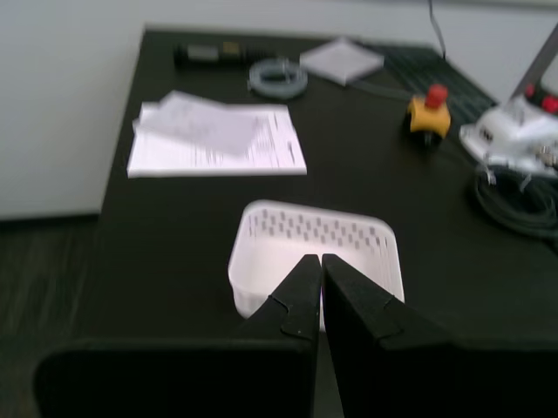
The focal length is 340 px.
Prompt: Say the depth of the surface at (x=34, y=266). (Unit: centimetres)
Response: About 140.2 centimetres.

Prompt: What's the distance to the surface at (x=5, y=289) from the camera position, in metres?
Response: About 1.321 metres.

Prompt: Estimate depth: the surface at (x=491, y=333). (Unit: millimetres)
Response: About 417 millimetres.

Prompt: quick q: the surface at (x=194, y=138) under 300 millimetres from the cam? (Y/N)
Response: N.

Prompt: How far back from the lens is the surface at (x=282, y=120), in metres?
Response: About 0.700 metres.

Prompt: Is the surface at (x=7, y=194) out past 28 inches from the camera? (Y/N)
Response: Y.

